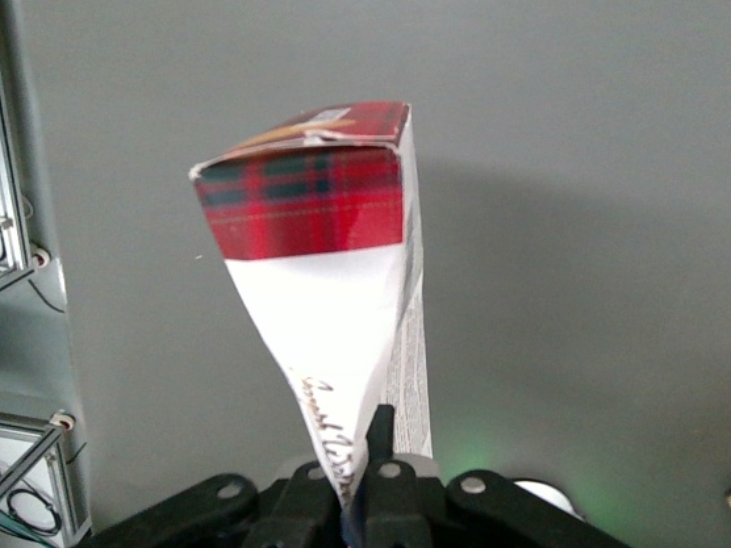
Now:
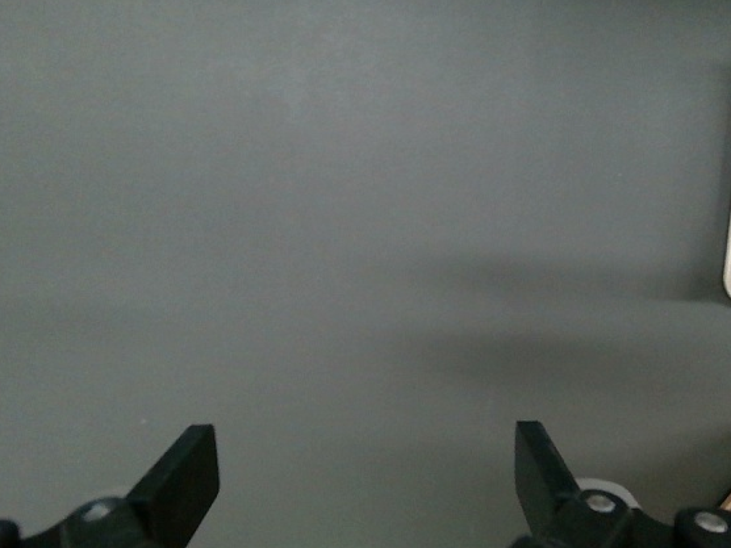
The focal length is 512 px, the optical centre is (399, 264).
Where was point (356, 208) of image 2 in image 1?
[613, 101]
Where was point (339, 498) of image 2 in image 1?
[526, 365]
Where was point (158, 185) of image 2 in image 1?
[420, 60]
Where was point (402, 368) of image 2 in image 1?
[615, 256]
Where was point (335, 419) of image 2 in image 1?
[541, 297]
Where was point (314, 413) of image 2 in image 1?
[523, 290]
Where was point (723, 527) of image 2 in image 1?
on the gripper
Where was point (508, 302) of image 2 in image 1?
out of view
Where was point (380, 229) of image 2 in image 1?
[630, 124]
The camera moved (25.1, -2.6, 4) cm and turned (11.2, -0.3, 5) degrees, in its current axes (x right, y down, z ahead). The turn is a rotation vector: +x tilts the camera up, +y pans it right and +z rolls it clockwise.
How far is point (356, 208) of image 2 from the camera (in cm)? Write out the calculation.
Same point in image 1: (613, 101)
Lens distortion: small
With the camera's turn undone = (613, 101) rotated by (-11.2, 0.3, -5) degrees = (596, 189)
Disparity in x = 596 - 356 = 240 px
Pixels from centre = 596 - 399 = 197 px
Depth = (focal length · move right - pixels from centre · move ahead) / disparity = (512 · 25.1 - 197 · 4) / 240 = (12851.2 - 788) / 240 = 12063.2 / 240 = 50.3 cm
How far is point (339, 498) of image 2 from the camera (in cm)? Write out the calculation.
Same point in image 1: (526, 365)
Lens distortion: small
With the camera's turn undone = (526, 365) rotated by (-11.2, 0.3, -5) degrees = (550, 462)
Disparity in x = 550 - 339 = 211 px
Pixels from centre = 550 - 399 = 151 px
Depth = (focal length · move right - pixels from centre · move ahead) / disparity = (512 · 25.1 - 151 · 4) / 211 = (12851.2 - 604) / 211 = 12247.2 / 211 = 58.0 cm
